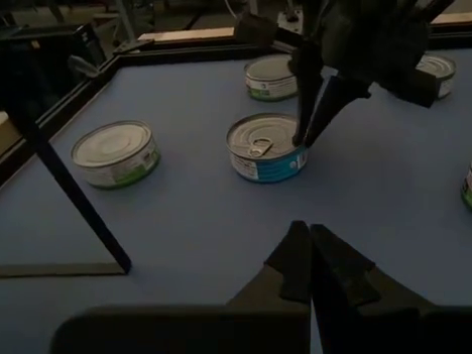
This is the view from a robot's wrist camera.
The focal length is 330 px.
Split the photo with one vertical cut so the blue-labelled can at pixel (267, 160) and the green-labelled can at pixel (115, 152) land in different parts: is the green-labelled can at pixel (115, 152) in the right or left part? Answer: left
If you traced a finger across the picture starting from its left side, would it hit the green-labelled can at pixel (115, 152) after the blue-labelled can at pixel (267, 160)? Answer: no
